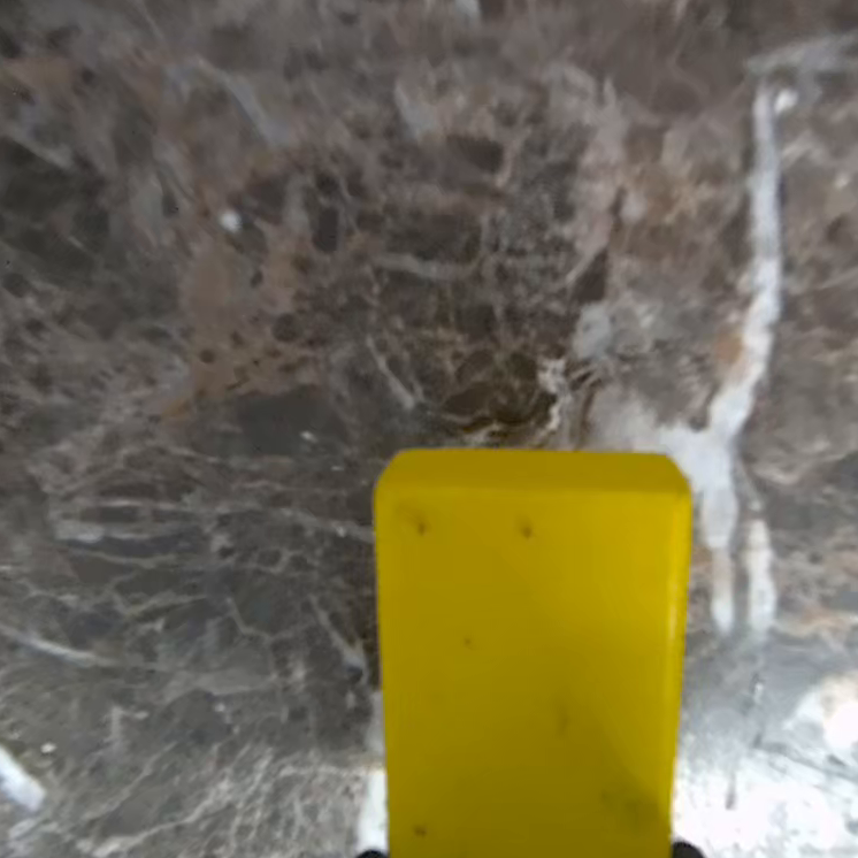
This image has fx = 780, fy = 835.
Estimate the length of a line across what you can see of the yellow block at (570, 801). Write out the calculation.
Actual size ~ 2.7 cm
Opposite edges: (389, 801), (669, 801)
Size in pixels = 669 - 389 = 280 px
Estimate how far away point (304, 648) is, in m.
0.116
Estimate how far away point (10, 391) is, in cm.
11.2
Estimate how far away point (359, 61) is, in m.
0.104
